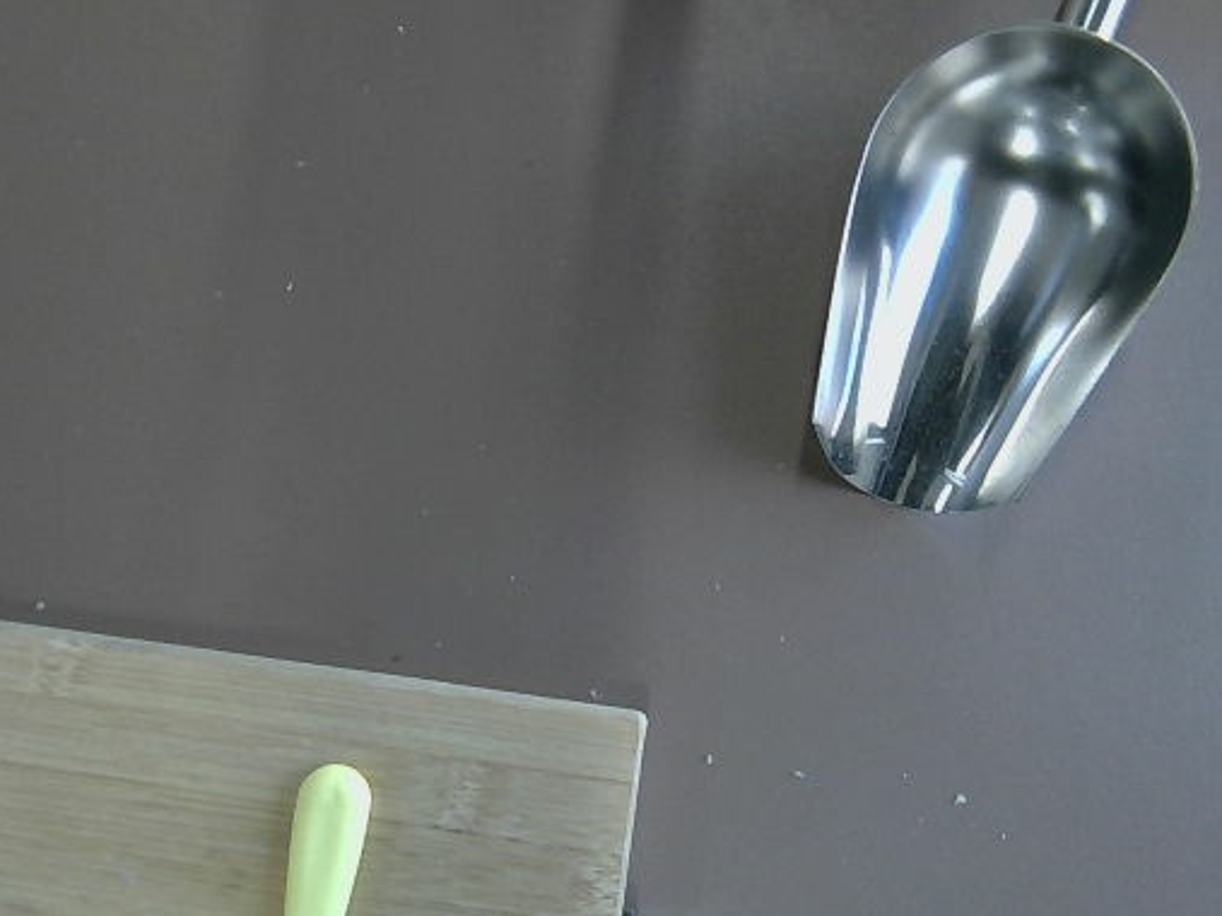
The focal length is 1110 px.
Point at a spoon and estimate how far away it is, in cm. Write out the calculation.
Pixel: (1023, 184)
Edges: (876, 128), (1163, 271)
Apparent size = sqrt((1163 - 876)**2 + (271 - 128)**2) = 321 px
Real size ~ 9.4 cm
Depth = focal length * real size / apparent size = 1110 * 9.4 / 321 = 32.5 cm
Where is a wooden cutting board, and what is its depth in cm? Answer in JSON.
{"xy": [85, 794], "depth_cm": 34.7}
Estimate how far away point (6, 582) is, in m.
0.369
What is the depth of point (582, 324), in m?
0.368
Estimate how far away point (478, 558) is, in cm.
36.4
